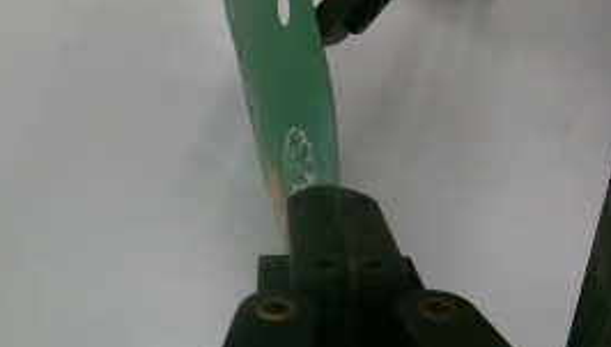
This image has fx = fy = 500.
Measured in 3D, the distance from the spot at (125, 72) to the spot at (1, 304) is 6.2 inches.
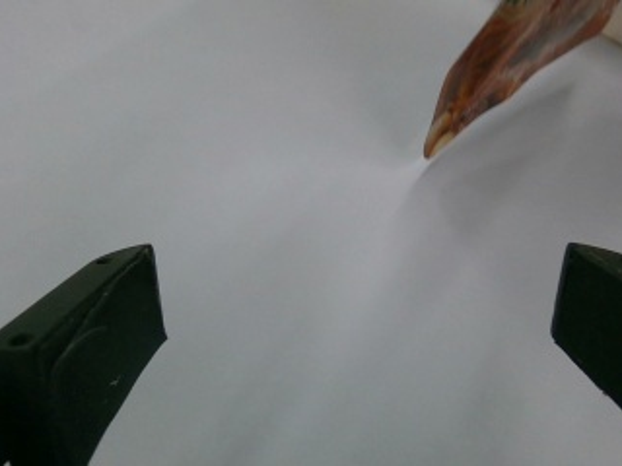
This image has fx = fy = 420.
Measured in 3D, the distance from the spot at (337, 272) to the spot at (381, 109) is 4.4 inches.
